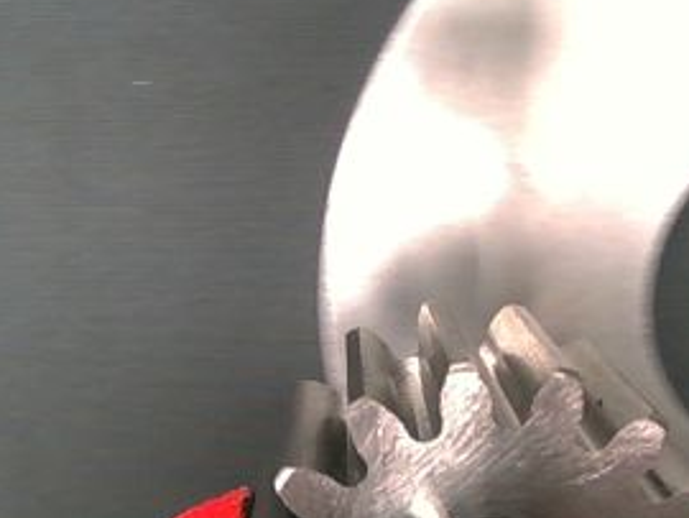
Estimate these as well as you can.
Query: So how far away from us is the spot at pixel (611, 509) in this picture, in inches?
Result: 3.2
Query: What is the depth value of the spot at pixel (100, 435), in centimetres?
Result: 14.6
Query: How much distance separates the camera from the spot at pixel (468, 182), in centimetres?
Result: 13.3
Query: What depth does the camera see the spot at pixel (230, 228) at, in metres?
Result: 0.140
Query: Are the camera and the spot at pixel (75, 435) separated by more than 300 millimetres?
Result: no
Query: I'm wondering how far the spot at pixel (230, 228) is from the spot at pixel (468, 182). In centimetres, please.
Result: 3.3
